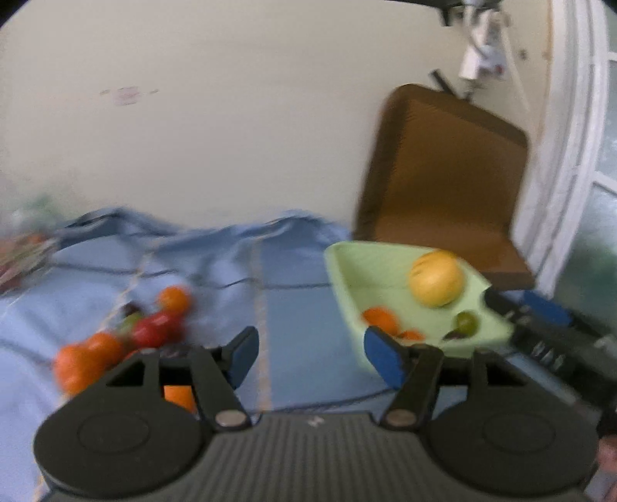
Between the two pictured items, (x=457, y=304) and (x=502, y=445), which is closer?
(x=502, y=445)

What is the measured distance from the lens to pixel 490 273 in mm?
403

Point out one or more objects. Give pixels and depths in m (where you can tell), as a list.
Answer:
- small orange fruit (380,319)
- brown woven seat cushion (444,182): 0.409 m
- pale green basin (349,294)
- green grape (467,323): 0.256 m
- big yellow fruit (437,277): 0.282 m

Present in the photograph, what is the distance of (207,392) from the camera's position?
0.228 ft

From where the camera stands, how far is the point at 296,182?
0.39 metres

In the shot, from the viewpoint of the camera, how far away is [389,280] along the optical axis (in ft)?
1.11

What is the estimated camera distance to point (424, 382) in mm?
75

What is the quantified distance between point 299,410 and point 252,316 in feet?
0.36

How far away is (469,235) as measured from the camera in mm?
472

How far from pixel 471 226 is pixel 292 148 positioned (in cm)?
34.7

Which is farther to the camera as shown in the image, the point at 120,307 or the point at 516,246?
the point at 516,246

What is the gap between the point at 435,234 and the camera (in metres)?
0.45

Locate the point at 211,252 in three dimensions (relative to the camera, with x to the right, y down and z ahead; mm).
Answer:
(-137, -16, 359)

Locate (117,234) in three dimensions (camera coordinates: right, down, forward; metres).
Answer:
(-0.281, -0.043, 0.335)

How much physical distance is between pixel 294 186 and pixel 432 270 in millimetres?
218

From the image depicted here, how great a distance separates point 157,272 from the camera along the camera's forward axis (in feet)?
0.96

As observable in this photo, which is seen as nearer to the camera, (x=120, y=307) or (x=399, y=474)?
(x=399, y=474)

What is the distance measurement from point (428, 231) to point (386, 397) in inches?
12.73
